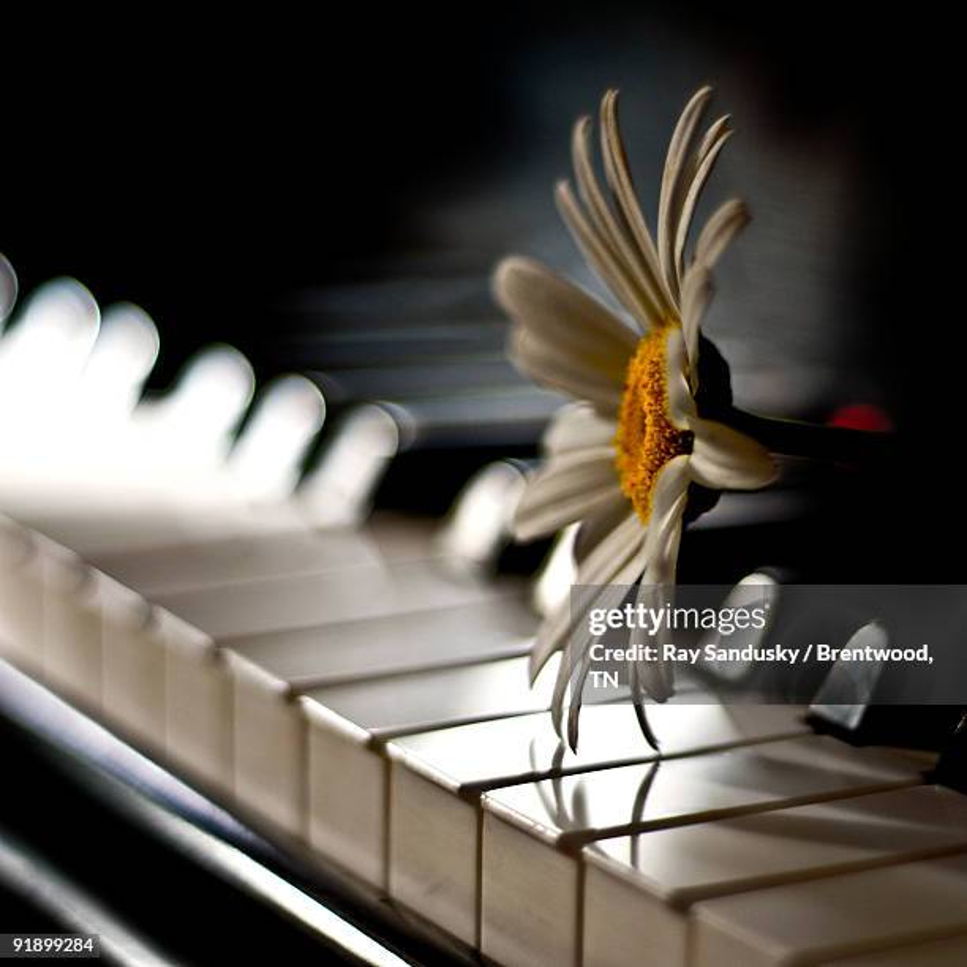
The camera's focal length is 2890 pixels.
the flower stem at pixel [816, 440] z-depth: 37.5 cm.
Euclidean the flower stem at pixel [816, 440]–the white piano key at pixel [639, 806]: 5.3 cm.
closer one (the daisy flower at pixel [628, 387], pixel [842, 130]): The daisy flower at pixel [628, 387].
